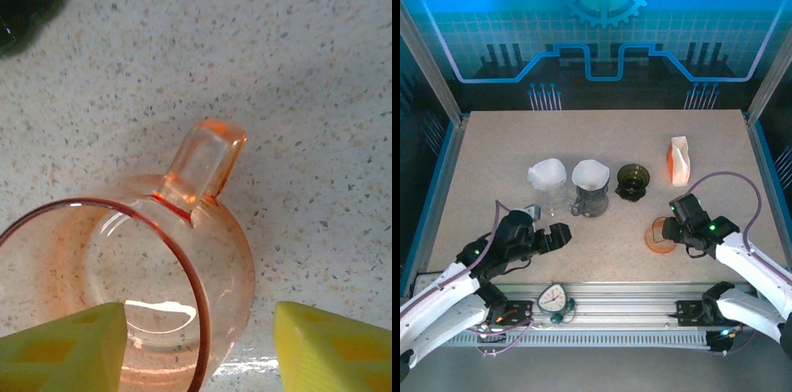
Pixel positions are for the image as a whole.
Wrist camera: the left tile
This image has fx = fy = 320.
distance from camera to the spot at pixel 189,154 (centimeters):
10.2
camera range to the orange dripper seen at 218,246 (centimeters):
16.3
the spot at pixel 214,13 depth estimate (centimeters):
17.7
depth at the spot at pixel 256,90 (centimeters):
17.2
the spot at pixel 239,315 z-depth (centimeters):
16.6
